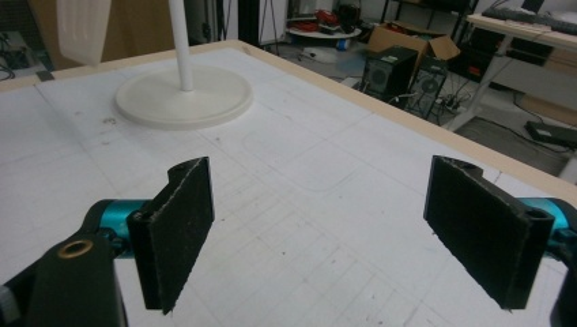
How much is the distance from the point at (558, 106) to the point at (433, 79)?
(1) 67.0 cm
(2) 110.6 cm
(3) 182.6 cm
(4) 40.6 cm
(2)
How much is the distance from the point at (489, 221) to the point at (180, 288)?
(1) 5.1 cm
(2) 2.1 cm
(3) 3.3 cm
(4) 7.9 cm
(4)
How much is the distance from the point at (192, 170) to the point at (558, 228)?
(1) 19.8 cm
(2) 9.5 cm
(2)
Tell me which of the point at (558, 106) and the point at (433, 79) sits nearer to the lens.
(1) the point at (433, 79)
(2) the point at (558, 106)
(1)
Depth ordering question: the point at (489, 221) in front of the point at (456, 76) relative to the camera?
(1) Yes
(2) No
(1)
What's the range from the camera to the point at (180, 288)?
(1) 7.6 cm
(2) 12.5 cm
(1)
